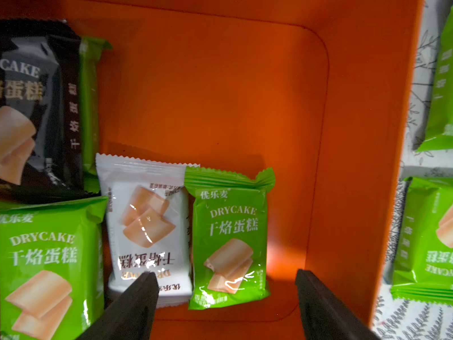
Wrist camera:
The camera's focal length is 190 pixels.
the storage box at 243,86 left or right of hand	right
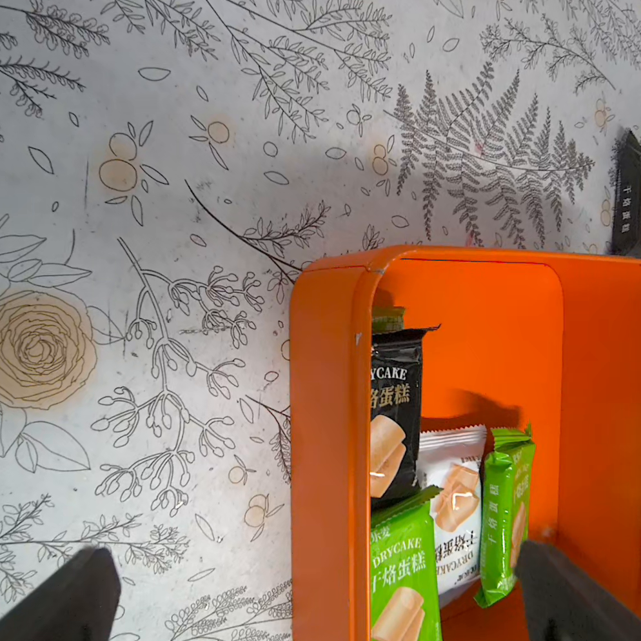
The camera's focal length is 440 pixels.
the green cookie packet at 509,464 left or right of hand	right
